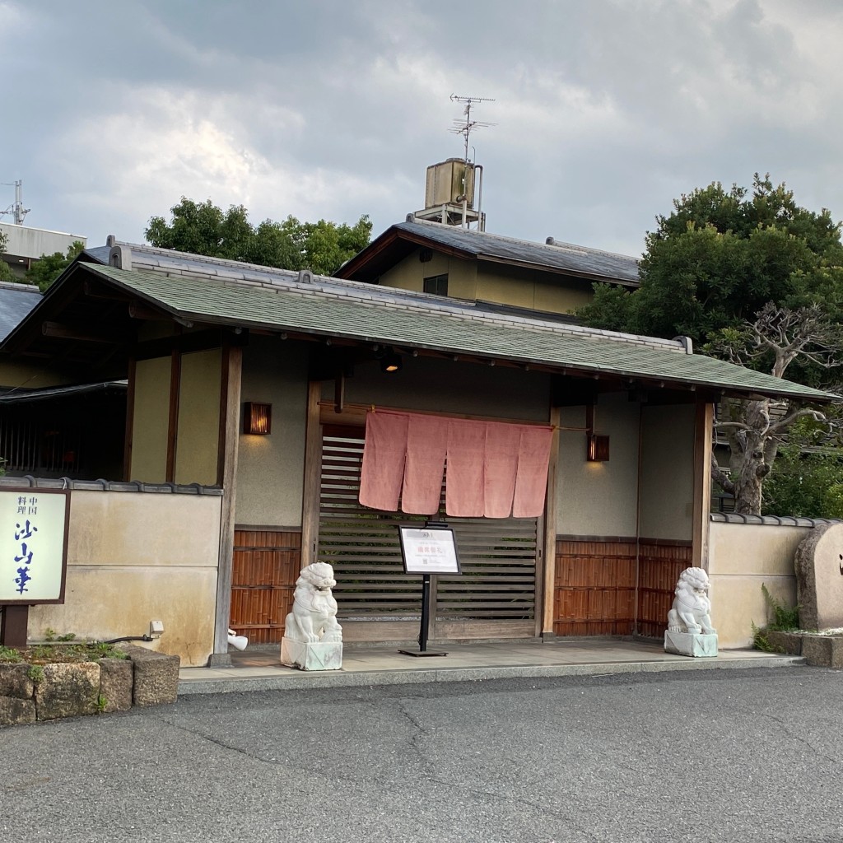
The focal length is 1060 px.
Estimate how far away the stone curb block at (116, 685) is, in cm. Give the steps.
Edges: (115, 658), (117, 711)
Real size ≈ 36.0 cm
Size in pixels = √((117 − 115)² + (711 − 658)²) = 53 px
Distance = focal length × real size / size in pixels = 1060 × 36.0 / 53 = 720.0 cm
